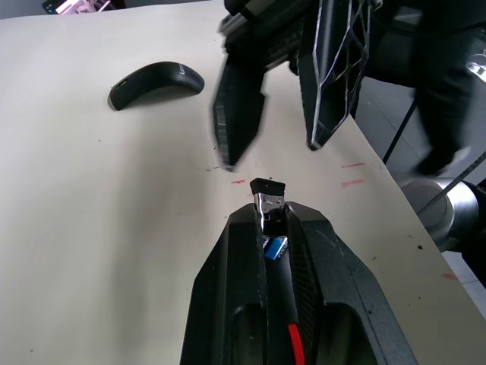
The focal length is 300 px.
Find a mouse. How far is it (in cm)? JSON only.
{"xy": [157, 75], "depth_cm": 34.6}
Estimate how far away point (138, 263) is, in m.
0.217
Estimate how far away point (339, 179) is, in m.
0.262
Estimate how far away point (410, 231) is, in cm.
22.4
